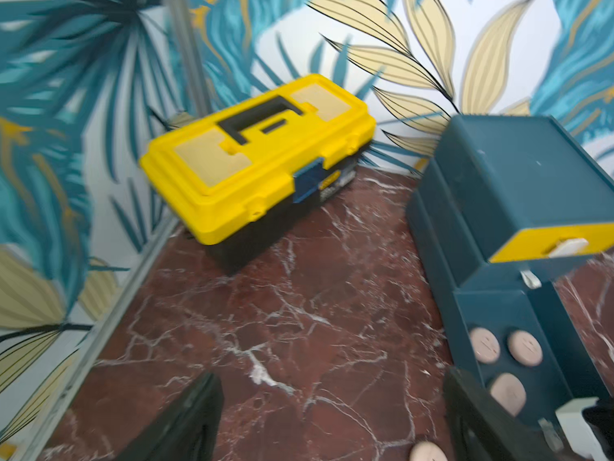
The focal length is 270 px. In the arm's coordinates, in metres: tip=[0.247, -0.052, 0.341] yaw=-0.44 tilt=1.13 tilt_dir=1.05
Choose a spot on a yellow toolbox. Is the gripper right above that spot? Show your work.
Yellow toolbox: at (241, 170)
Where the gripper would land: (289, 429)
Gap right in the picture ≈ -0.096 m
Gap up in the picture ≈ 0.255 m
Picture right, in the arm's axes = (cos(yaw), sin(yaw)) = (cos(-0.44), sin(-0.44)) = (0.905, -0.426)
Picture up, in the arm's axes = (-sin(yaw), cos(yaw)) = (0.426, 0.905)
Move = gap right × picture right + gap up × picture up = -0.096 × (0.905, -0.426) + 0.255 × (0.426, 0.905) = (0.022, 0.272) m
New position = tip + move = (0.247, -0.052) + (0.022, 0.272) = (0.269, 0.220) m
Distance to move = √(0.022² + 0.272²) = 0.273 m
Lined up (within 0.02 m)? 0.273 ≥ 0.02, so no
